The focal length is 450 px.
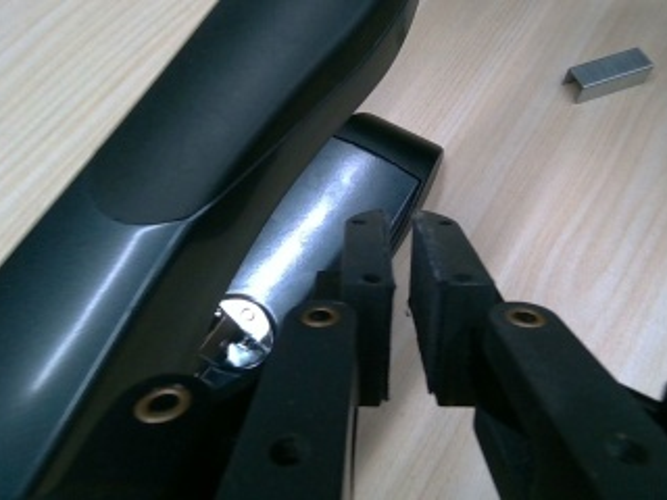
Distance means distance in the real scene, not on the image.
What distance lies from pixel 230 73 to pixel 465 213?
116mm

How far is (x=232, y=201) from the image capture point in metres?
0.090

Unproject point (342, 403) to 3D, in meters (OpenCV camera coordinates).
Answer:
(0.001, 0.019, 0.056)

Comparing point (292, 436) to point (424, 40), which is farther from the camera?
point (424, 40)

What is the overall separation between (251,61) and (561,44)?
185mm

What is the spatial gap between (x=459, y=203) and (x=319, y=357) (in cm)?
13.1

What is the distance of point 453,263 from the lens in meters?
0.081

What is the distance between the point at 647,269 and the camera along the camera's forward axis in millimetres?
159

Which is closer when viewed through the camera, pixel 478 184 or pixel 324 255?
pixel 324 255

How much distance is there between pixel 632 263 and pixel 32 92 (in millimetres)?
284

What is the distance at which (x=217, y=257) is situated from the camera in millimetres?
96

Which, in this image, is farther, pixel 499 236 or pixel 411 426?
pixel 499 236

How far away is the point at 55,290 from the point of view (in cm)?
8.3

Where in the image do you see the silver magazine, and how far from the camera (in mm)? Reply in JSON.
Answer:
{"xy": [328, 226], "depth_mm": 165}

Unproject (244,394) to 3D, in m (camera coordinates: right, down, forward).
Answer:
(-0.012, 0.021, 0.065)

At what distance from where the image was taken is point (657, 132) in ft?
0.599

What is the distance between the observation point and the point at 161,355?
0.083 metres

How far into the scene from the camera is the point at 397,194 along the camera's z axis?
0.550ft
